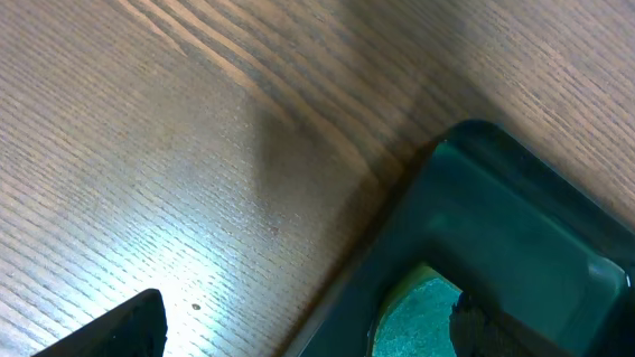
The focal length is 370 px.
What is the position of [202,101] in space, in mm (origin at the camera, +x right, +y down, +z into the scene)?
(-66, -44, 206)

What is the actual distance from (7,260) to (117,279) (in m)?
0.058

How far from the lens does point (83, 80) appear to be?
7.74 inches

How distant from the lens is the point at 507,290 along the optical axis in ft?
0.768

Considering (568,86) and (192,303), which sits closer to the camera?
(192,303)

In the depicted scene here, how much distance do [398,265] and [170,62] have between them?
17.9 cm

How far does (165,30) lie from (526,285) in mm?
272

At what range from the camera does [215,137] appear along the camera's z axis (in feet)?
0.681

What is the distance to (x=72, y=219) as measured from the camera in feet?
0.642

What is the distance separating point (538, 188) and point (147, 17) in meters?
0.258

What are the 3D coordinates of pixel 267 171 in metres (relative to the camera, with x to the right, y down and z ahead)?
(-0.030, -0.004, 0.212)

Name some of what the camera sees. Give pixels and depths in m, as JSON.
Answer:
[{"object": "sponge", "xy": [419, 327], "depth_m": 0.195}]

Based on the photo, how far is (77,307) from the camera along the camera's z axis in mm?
196

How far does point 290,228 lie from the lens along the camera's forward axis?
8.45 inches

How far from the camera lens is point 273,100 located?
21.3 centimetres

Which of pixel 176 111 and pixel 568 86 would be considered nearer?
pixel 176 111

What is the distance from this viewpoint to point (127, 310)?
7.7 cm
